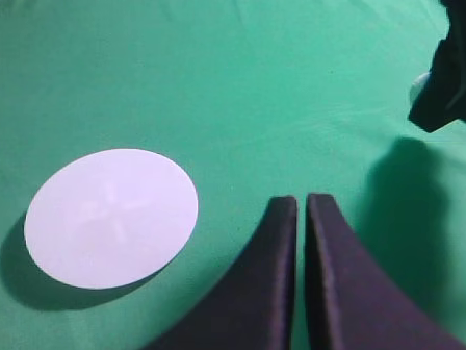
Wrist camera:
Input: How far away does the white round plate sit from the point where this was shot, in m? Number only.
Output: 0.372
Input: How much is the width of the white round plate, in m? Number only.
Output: 0.118
